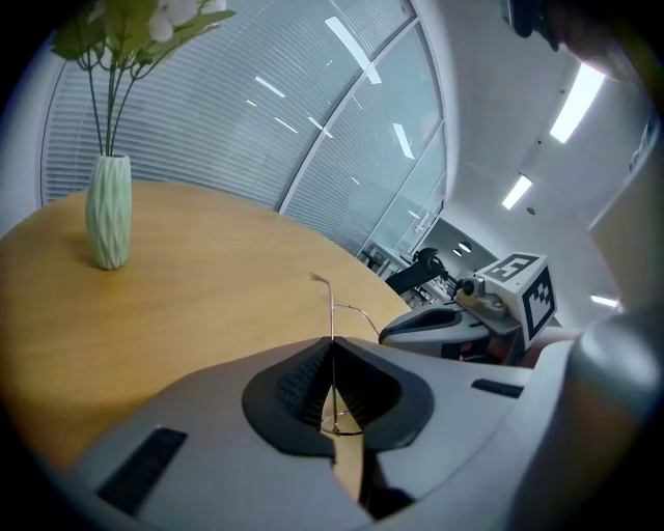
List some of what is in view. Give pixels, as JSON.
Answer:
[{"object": "wire", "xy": [332, 311]}]

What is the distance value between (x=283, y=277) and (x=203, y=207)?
31.1 centimetres

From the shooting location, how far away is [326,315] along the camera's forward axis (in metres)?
0.264

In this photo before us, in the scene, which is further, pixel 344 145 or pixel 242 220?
pixel 344 145

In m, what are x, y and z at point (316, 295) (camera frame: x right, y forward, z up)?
(-0.027, 0.301, -0.063)

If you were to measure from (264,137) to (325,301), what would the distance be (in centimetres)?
66.8

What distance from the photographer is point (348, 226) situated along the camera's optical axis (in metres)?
1.267

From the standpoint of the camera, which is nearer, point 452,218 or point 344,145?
point 344,145

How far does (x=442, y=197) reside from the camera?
106.34 inches

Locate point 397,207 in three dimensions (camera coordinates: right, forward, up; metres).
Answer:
(0.754, 1.628, 0.620)

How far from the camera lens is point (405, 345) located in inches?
4.89

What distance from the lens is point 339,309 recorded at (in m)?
0.300

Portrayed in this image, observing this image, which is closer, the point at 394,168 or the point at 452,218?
the point at 394,168

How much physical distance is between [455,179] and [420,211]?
4.877 ft

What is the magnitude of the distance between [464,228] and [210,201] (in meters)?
4.531

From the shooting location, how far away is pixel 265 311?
0.203 m

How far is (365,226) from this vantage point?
1.442m

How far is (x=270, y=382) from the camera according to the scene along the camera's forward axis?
5.3 cm
